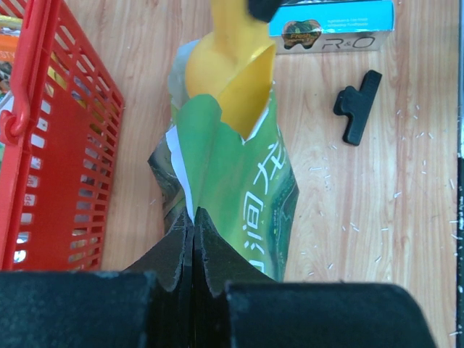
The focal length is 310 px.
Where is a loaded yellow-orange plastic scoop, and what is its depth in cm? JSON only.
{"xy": [230, 65], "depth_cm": 16.8}
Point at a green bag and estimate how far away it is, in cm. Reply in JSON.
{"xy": [223, 173], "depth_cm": 17.2}
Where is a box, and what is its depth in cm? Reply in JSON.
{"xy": [320, 25], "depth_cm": 38.9}
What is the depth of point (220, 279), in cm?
7.1
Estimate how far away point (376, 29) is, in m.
0.377
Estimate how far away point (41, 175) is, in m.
0.270
